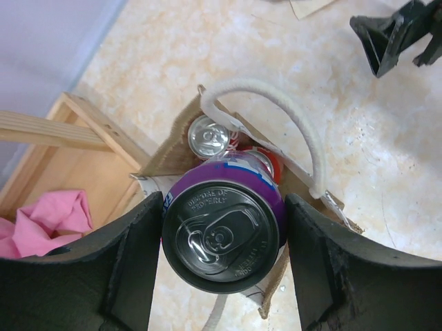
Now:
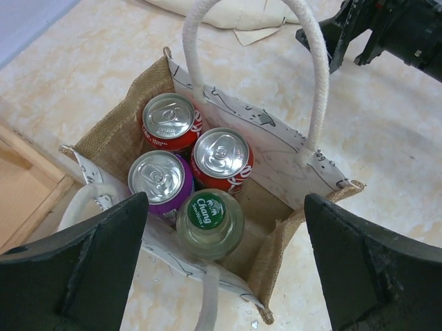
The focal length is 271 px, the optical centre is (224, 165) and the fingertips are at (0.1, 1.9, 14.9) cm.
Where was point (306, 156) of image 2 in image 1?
[316, 195]
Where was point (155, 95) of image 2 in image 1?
[198, 116]
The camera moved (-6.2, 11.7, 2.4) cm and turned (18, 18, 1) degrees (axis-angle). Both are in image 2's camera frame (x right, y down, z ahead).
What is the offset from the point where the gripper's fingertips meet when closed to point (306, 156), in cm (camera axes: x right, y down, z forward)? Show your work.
Same point in image 1: (316, 195)
Lens distortion: small
With the camera's turn undone = (316, 195) rotated by (-18, -18, -1) degrees = (232, 283)
Parallax in y = 283 - 156 = 127 px
Pixels from centre = 283 - 165 = 118 px
Depth = (focal length * move down - pixels from centre * move ahead) / parallax = (271 * 11.7 - 118 * 2.4) / 127 = (3170.7 - 283.2) / 127 = 2887.5 / 127 = 22.7 cm
Right of the camera = (x - centre x) * depth / focal length = (306 - 224) * 22.7 / 271 = 6.9 cm
Down from the camera = (y - centre y) * depth / focal length = (156 - 165) * 22.7 / 271 = -0.8 cm
From the fingertips = (right, down, depth) - fingertips = (6.9, -0.8, 22.7) - (0.1, 1.9, 14.9) = (6.8, -2.7, 7.8) cm
Between the fingers? no
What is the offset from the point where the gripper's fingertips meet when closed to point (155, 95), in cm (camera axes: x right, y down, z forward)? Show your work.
Same point in image 1: (198, 116)
Lens distortion: small
With the camera's turn undone = (198, 116) rotated by (-18, -18, -1) degrees = (106, 203)
Parallax in y = 203 - 95 = 108 px
Pixels from centre = 203 - 165 = 38 px
Depth = (focal length * move down - pixels from centre * move ahead) / parallax = (271 * 11.7 - 38 * 2.4) / 108 = (3170.7 - 91.2) / 108 = 3079.5 / 108 = 28.5 cm
Right of the camera = (x - centre x) * depth / focal length = (155 - 224) * 28.5 / 271 = -7.3 cm
Down from the camera = (y - centre y) * depth / focal length = (95 - 165) * 28.5 / 271 = -7.4 cm
From the fingertips = (right, down, depth) - fingertips = (-7.3, -7.4, 28.5) - (0.1, 1.9, 14.9) = (-7.4, -9.3, 13.6) cm
Between the fingers? no
